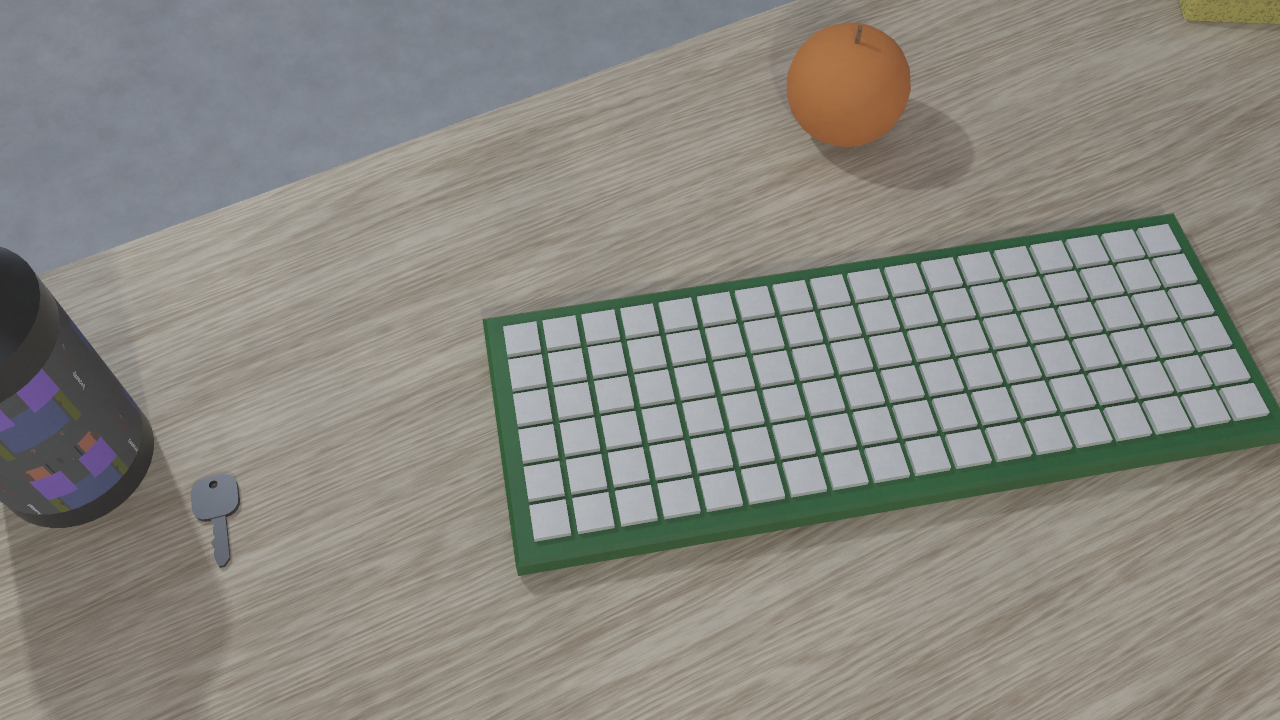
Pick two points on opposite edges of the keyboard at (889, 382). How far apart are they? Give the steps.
Physical span ≈ 35.6 cm
Edges: (500, 447), (1234, 325)
Span in pixels = √((1234 − 500)² + (447 − 325)²) = 744 px
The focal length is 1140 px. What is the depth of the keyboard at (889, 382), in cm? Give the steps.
Depth = focal length × physical span ÷ span in pixels = 1140 × 35.6 ÷ 744 = 54.5 cm
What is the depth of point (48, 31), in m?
2.023
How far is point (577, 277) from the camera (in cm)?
58.4
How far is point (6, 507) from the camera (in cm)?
51.8
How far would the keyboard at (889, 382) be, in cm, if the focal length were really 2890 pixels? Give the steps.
Depth = focal length × physical span ÷ span in pixels = 2890 × 35.6 ÷ 744 = 138.3 cm
